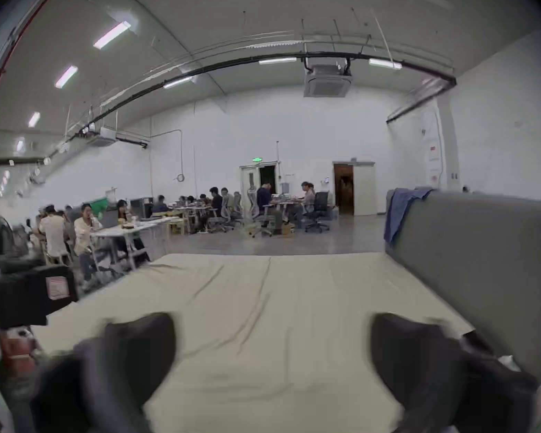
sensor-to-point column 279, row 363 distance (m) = 0.50
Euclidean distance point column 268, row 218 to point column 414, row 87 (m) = 7.73
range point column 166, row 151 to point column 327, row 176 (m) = 7.06
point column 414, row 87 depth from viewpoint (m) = 5.22
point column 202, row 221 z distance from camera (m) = 5.42
